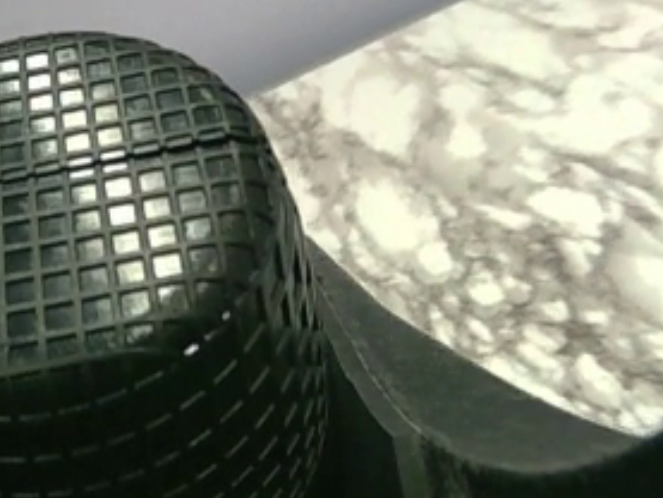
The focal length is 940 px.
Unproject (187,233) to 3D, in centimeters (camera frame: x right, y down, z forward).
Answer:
(-1.2, -0.1, 7.6)

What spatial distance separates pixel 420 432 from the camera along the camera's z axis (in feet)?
0.247

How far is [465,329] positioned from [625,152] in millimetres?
206

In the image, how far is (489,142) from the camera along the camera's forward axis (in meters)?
0.762

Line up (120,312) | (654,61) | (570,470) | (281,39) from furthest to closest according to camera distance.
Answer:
1. (281,39)
2. (654,61)
3. (120,312)
4. (570,470)

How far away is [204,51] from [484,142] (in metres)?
0.260

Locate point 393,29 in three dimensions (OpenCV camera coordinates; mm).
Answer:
(61, -217, 936)

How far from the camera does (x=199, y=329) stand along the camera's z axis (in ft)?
0.239

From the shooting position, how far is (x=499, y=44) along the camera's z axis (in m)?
0.850

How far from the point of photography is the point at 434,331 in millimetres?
640

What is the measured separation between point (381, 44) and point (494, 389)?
2.643ft

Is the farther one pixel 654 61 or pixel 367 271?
pixel 654 61

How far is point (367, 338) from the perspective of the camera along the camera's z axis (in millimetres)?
101

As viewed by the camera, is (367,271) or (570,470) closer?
(570,470)

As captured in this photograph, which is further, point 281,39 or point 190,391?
point 281,39

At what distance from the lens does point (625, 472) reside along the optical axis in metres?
0.043

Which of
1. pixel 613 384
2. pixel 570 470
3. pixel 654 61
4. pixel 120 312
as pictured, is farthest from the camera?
pixel 654 61

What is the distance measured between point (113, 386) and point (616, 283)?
617 mm

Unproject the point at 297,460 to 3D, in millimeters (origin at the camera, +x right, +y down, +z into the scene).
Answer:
(-3, 20, 92)

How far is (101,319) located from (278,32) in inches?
32.47

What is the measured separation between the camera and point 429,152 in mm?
760

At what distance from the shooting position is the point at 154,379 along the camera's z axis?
0.071 metres

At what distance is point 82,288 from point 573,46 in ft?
2.673
